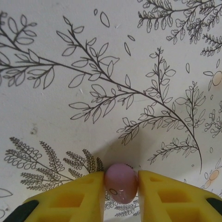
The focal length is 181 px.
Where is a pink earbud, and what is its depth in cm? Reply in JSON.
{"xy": [120, 180], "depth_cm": 8.5}
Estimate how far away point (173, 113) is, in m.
0.100
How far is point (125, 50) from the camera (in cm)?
7.2
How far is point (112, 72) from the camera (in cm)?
7.3
